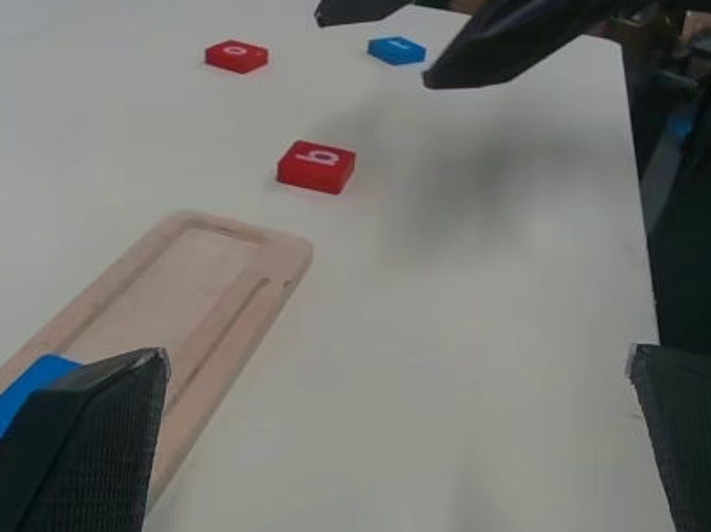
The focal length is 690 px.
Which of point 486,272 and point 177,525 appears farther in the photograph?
point 486,272

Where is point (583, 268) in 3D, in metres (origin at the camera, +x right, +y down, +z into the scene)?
(0.096, 0.001, 0.289)

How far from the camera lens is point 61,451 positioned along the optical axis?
6.7 cm

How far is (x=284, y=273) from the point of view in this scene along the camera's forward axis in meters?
0.25

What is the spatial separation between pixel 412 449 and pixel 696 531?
0.11 metres

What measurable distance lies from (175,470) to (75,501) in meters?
0.11

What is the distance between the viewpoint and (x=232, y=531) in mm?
160

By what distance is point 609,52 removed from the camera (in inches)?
23.46

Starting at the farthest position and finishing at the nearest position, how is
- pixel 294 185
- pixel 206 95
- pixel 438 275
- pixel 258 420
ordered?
pixel 206 95 > pixel 294 185 > pixel 438 275 > pixel 258 420

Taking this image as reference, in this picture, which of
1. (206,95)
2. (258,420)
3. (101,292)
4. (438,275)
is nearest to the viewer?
(258,420)

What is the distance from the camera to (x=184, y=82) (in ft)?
1.35

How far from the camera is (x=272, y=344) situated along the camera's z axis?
220 mm

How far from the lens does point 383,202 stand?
312 mm

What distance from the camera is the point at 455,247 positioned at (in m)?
0.29

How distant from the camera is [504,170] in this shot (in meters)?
0.36

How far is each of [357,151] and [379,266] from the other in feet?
0.35

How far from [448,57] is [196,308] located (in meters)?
0.11

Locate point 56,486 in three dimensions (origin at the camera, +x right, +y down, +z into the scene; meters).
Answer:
(-0.029, 0.022, 0.064)

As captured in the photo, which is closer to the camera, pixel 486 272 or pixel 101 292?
pixel 101 292

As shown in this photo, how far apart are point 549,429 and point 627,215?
17.0cm

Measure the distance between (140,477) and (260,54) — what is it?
39.3 cm

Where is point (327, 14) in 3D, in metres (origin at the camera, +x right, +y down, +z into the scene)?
(-0.011, -0.096, 0.266)
